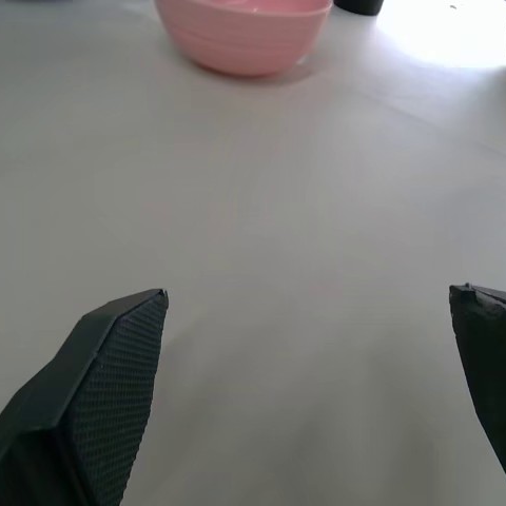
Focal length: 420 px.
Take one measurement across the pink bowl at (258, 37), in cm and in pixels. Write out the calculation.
Physical size ~ 10.2 cm
Edge pixels: (172, 37), (315, 37)
Apparent size = 315 - 172 = 143 px
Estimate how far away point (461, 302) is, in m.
0.095
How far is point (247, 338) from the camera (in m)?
0.132
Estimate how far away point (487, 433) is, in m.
0.081
